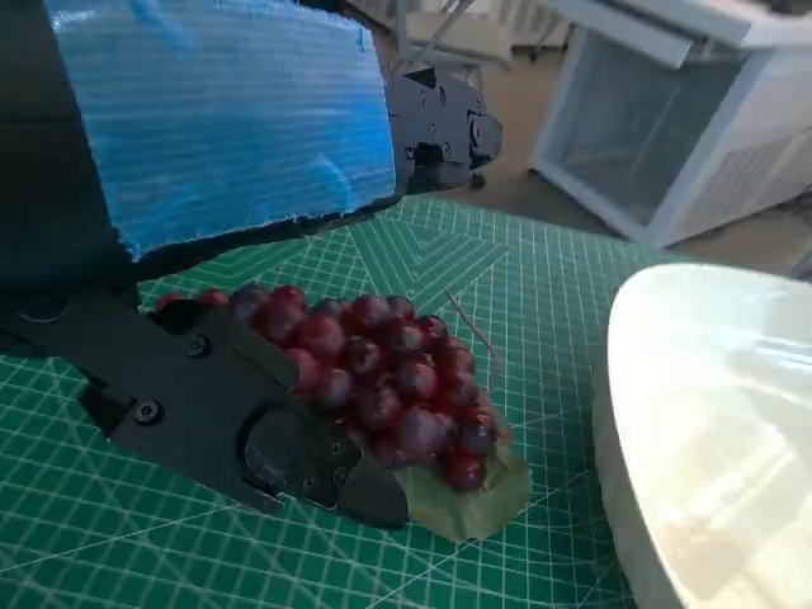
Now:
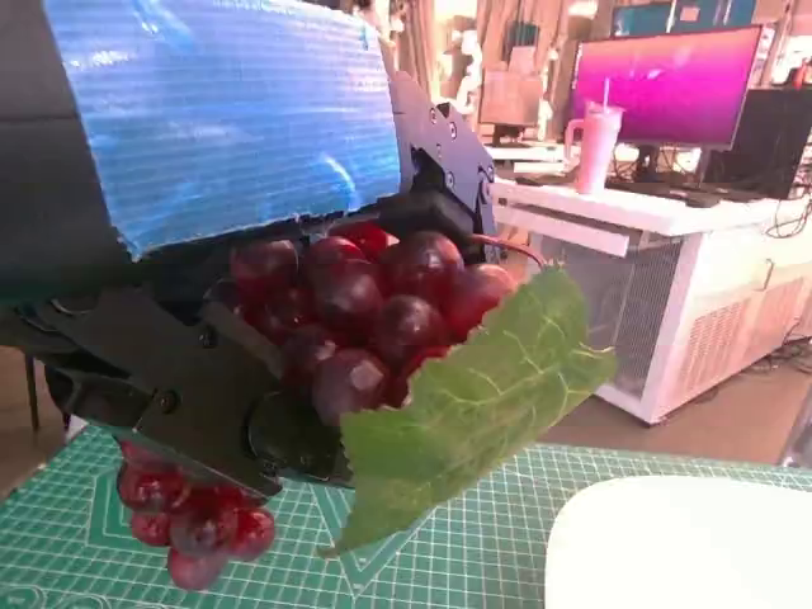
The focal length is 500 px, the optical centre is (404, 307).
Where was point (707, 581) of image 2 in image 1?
[724, 368]
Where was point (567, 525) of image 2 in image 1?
[628, 296]
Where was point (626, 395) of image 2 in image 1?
[631, 222]
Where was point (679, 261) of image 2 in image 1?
[733, 85]
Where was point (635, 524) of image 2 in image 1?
[679, 310]
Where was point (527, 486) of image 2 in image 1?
[563, 270]
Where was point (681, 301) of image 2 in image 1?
[721, 130]
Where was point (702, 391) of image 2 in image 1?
[707, 229]
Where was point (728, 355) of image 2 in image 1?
[744, 197]
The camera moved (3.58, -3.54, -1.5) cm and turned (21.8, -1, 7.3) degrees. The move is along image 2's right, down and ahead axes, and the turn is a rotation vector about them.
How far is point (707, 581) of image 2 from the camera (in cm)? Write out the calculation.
Match in image 1: (724, 368)
Lens distortion: small
Without the rotation = (724, 368) rotated by (-21.8, 1, -7.3) degrees = (793, 532)
Parallax in x = 793 - 707 = 86 px
Pixels from centre = 793 - 404 = 389 px
Depth = (focal length * move right - pixels from centre * move ahead) / parallax = (500 * 3.58 - 389 * (-1.5)) / 86 = (1790 - (-583.5)) / 86 = 2373.5 / 86 = 27.6 cm
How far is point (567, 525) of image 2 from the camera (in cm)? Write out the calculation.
Match in image 1: (628, 296)
Lens distortion: small
Without the rotation = (628, 296) rotated by (-21.8, 1, -7.3) degrees = (661, 462)
Parallax in x = 661 - 567 = 94 px
Pixels from centre = 661 - 404 = 257 px
Depth = (focal length * move right - pixels from centre * move ahead) / parallax = (500 * 3.58 - 257 * (-1.5)) / 94 = (1790 - (-385.5)) / 94 = 2175.5 / 94 = 23.1 cm
